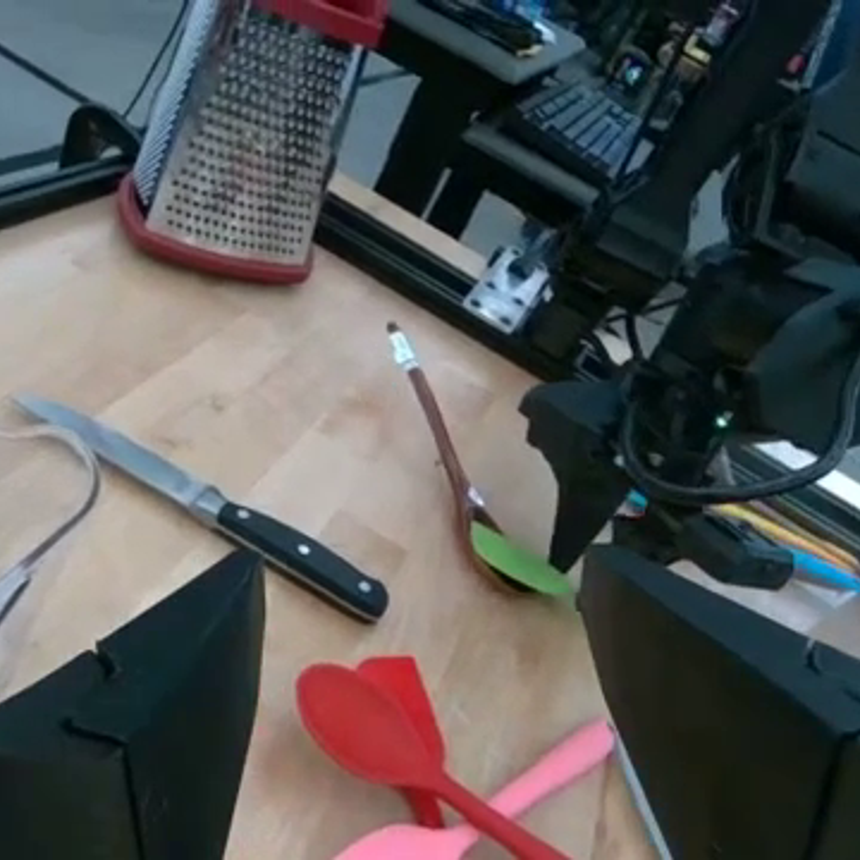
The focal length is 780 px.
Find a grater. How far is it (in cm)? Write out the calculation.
Pixel: (220, 194)
Opposite edges: (158, 95), (336, 148)
Apparent size = sqrt((336 - 158)^2 + (148 - 95)^2) = 186 px
Physical size: about 13.0 cm
Depth = focal length * physical size / apparent size = 780 * 13.0 / 186 = 54.5 cm
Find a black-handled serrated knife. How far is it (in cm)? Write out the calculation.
Pixel: (299, 557)
Opposite edges: (38, 397), (384, 609)
Apparent size = sqrt((384 - 38)^2 + (609 - 397)^2) = 406 px
Physical size: about 21.5 cm
Depth = focal length * physical size / apparent size = 780 * 21.5 / 406 = 41.3 cm
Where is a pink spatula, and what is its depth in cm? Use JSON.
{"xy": [533, 784], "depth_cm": 35.3}
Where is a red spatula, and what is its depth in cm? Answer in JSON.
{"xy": [390, 667], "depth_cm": 37.7}
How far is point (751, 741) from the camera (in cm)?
6.8
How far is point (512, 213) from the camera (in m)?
1.01
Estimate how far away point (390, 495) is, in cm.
47.9
